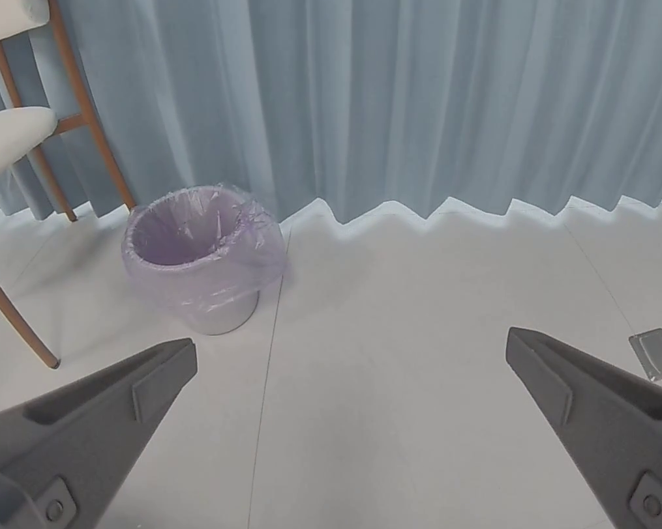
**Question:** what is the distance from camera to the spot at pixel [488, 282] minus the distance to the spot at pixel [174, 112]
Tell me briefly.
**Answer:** by 101 mm

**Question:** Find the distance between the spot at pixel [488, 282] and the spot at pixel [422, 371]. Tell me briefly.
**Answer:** Approximately 266 mm.

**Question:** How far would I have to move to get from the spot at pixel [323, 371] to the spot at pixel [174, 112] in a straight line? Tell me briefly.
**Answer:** Roughly 601 mm in a straight line.

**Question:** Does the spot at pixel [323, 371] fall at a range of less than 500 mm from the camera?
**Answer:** no

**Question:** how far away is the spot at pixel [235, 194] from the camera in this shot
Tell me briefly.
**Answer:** Roughly 618 mm from the viewpoint.

